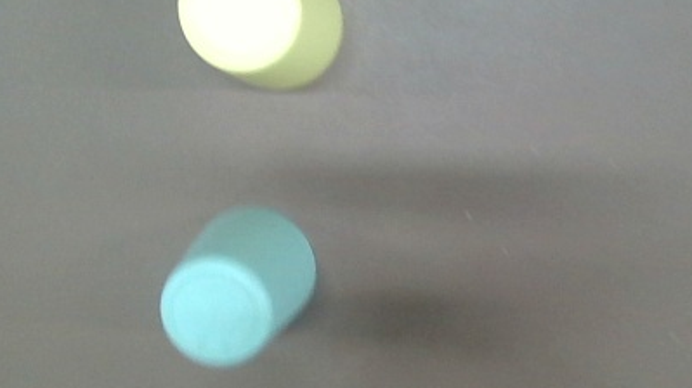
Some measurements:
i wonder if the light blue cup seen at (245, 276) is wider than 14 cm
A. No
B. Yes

A.

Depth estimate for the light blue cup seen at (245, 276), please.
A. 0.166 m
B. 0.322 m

B.

